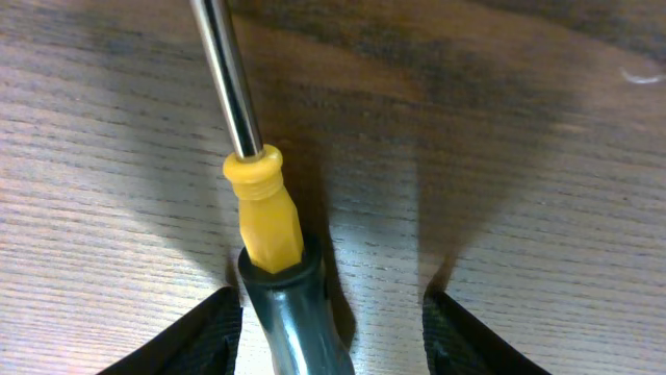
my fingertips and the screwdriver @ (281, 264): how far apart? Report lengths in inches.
1.4 inches
